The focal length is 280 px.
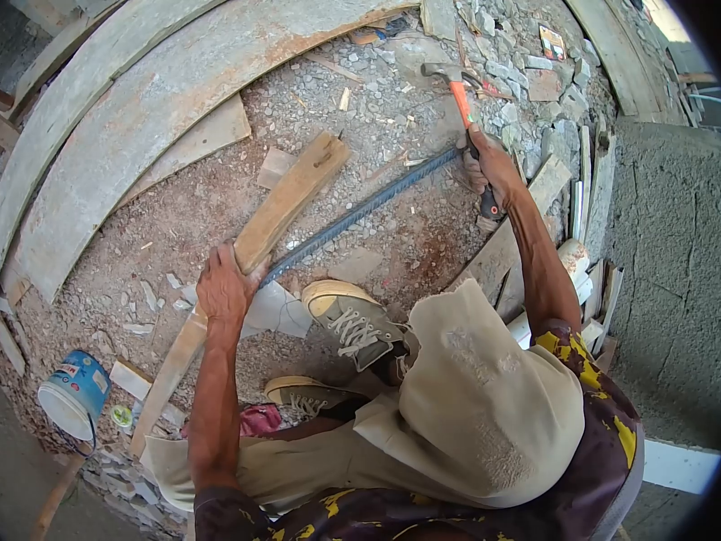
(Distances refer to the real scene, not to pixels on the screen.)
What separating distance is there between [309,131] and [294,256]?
21.3 centimetres

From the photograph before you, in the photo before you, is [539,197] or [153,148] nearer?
[153,148]

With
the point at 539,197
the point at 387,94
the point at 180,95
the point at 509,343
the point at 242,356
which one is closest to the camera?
the point at 509,343

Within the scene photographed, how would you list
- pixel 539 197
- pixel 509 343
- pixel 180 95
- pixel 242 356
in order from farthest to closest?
pixel 242 356 > pixel 539 197 > pixel 180 95 > pixel 509 343

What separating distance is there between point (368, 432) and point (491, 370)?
0.500 feet

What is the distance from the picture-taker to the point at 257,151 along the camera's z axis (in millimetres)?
391

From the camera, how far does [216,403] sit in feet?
1.04

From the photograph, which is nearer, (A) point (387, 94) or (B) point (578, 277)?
(A) point (387, 94)

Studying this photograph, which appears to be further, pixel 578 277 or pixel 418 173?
pixel 578 277

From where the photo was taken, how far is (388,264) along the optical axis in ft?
1.68

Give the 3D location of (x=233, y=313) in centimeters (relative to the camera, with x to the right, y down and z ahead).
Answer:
(-19.0, 6.5, 38.3)

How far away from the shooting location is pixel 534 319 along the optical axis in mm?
333

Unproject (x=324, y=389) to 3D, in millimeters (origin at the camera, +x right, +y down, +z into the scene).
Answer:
(-74, 262, 568)

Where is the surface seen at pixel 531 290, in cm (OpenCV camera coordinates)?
(24.7, 2.7, 34.2)

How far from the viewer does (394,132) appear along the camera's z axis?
44.4 cm

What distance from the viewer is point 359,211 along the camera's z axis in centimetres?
44.6

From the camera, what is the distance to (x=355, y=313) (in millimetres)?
499

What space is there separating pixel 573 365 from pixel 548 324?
12.7 centimetres

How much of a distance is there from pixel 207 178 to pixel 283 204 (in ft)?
0.51

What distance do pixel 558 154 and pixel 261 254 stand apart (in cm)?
64.8

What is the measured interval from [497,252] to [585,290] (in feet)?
1.01

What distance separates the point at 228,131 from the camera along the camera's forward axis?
34.6 centimetres

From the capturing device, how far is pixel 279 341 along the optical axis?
0.55m
